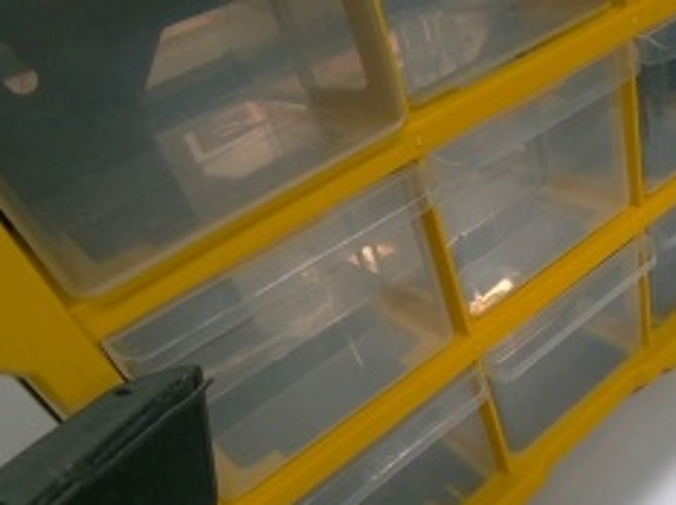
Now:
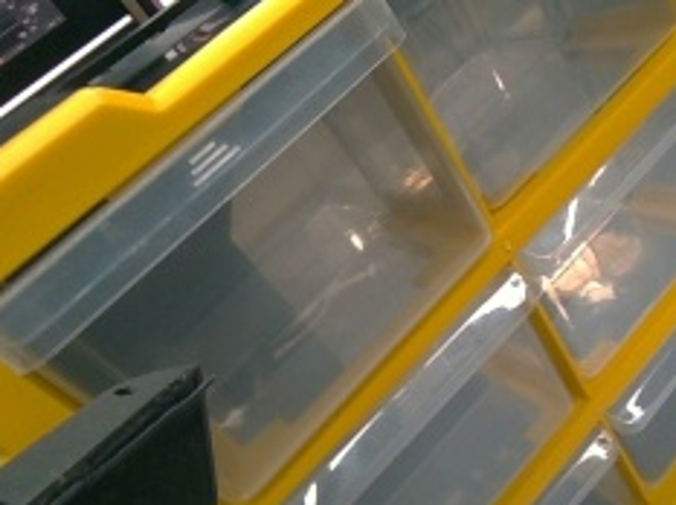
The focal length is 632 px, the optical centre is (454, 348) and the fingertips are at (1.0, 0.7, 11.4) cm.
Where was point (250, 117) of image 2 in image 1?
out of view
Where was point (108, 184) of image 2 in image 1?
out of view
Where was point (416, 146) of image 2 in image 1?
[350, 21]
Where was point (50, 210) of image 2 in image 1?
out of view
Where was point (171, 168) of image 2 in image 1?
out of view
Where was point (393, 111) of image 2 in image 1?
out of view
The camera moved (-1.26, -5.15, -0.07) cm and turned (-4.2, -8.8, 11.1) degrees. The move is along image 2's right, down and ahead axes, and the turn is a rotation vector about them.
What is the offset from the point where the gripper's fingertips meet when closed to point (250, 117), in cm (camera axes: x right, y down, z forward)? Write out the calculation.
Same point in image 1: out of view, so can't triangulate
Depth by eye: about 14.4 cm
Right of the camera = (x - centre x) * depth / focal length = (250 - 454) * 14.4 / 632 = -4.6 cm
Down from the camera = (y - centre y) * depth / focal length = (117 - 348) * 14.4 / 632 = -5.3 cm
From the fingertips = (right, down, depth) - fingertips = (-4.6, -5.3, 14.4) - (1.0, 0.7, 11.4) = (-5.6, -6.0, 3.0) cm
Would the fingertips close on that exact spot? no
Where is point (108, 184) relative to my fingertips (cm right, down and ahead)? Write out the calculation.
Same point in image 1: out of view, so can't triangulate
Depth by eye: about 13.3 cm
Right of the camera = (x - centre x) * depth / focal length = (108 - 454) * 13.3 / 632 = -7.3 cm
Down from the camera = (y - centre y) * depth / focal length = (184 - 348) * 13.3 / 632 = -3.5 cm
From the fingertips = (right, down, depth) - fingertips = (-7.3, -3.5, 13.3) - (1.0, 0.7, 11.4) = (-8.3, -4.2, 1.9) cm
Would the fingertips close on that exact spot? no
